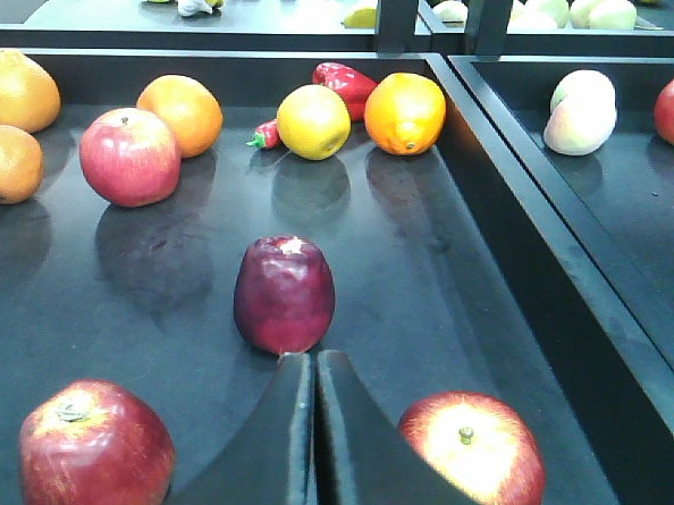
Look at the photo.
Up/down (gripper camera) from the gripper's centerline to the red-yellow apple at column 472, row 453: down
gripper lateral delta to the red-yellow apple at column 472, row 453: right: 81 millimeters
approach-axis distance from the gripper tips to the dark red apple at column 283, row 294: 242 millimeters
distance camera to the red-yellow apple at column 472, row 453: 276 millimeters
the dark red apple at column 283, row 294 side relative to gripper (left/right): left
